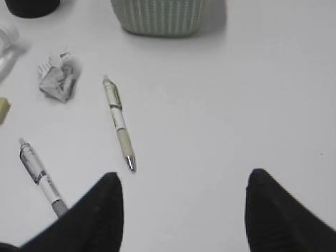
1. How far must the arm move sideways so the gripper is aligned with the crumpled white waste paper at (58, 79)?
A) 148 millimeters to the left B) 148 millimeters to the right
A) 148 millimeters to the left
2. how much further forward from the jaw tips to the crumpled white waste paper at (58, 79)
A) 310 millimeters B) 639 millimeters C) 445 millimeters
A) 310 millimeters
